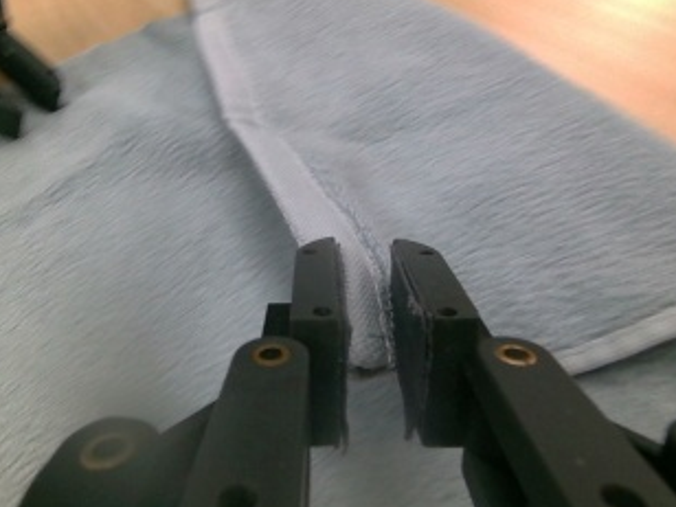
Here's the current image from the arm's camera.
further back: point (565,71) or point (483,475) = point (565,71)
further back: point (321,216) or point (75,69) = point (75,69)
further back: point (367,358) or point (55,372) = point (55,372)
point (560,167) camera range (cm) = 16.3
